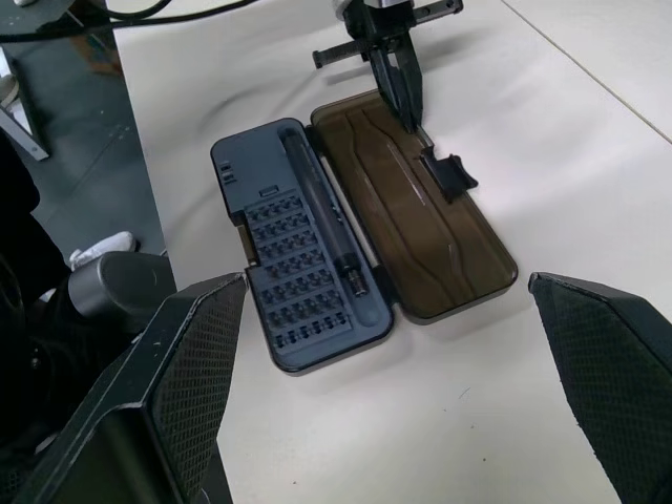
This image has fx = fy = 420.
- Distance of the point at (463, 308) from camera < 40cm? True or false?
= True
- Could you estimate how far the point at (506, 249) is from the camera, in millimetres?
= 268
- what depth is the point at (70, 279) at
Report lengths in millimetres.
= 408
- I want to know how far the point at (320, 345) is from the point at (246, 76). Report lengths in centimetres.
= 26.3
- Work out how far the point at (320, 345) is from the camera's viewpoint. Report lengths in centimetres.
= 24.5
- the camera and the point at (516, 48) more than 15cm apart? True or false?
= True
